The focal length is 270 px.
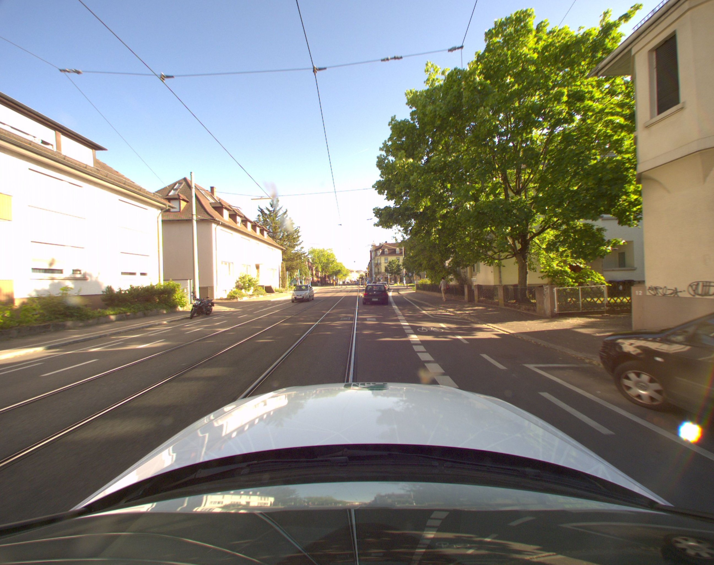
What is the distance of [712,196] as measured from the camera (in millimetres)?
5282

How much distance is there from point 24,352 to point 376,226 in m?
13.0

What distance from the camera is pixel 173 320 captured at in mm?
12838

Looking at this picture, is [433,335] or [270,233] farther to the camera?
[270,233]

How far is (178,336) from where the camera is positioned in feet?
28.4

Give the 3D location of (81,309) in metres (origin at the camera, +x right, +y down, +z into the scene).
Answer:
(-11.70, 1.19, 11.13)

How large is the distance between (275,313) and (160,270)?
10.1 meters

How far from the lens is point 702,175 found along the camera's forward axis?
5.38m

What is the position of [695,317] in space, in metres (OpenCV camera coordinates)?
(3.46, 0.37, 2.77)

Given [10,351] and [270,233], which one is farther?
[270,233]

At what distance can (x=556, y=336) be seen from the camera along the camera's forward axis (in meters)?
7.07

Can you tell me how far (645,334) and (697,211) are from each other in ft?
15.5

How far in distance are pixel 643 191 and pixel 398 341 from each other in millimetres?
6995

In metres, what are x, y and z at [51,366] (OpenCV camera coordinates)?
(-6.74, 1.83, 5.81)

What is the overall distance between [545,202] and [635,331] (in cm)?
579

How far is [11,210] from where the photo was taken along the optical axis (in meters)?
9.86

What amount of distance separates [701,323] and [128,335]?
45.0 feet

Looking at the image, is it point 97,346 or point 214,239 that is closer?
point 97,346

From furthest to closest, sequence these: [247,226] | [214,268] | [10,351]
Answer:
[247,226]
[214,268]
[10,351]

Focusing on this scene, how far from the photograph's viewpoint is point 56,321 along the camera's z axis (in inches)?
405

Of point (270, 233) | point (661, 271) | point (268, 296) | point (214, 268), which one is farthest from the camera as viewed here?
point (270, 233)

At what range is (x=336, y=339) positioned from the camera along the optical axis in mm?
7094

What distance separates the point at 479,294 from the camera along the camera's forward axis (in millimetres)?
15812
